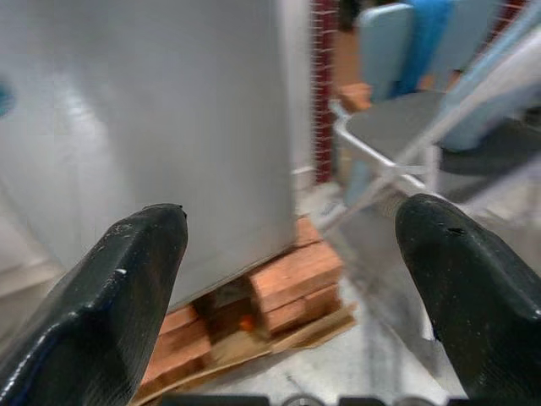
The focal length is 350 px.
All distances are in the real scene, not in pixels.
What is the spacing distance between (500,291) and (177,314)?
33.48 inches

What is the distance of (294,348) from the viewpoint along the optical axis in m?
0.85

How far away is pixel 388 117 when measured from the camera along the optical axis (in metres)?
0.86

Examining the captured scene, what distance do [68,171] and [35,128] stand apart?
6.6cm

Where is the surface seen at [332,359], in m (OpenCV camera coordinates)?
(0.148, 0.375, 0.832)

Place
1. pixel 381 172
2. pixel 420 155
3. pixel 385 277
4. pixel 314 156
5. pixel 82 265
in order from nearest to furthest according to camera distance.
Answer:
pixel 82 265 → pixel 420 155 → pixel 381 172 → pixel 385 277 → pixel 314 156

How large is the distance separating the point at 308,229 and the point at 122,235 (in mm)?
825

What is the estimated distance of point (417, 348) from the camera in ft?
2.72

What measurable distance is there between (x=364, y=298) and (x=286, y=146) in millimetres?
524

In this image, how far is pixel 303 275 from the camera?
791 millimetres

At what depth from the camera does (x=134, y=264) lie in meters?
0.07

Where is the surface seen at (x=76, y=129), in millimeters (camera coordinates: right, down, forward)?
(-246, -93, 434)

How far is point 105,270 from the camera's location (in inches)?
2.51

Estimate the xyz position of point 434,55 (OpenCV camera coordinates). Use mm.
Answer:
(417, -380, 877)

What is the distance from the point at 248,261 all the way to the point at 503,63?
22.29 inches

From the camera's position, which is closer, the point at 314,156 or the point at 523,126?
the point at 523,126

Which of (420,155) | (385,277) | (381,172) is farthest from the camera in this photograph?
(385,277)

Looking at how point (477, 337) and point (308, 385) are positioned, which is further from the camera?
point (308, 385)

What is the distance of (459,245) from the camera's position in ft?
0.24

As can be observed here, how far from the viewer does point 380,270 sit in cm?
100.6

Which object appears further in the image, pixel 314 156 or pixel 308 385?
pixel 314 156

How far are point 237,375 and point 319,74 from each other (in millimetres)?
852

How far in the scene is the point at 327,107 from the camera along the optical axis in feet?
3.67
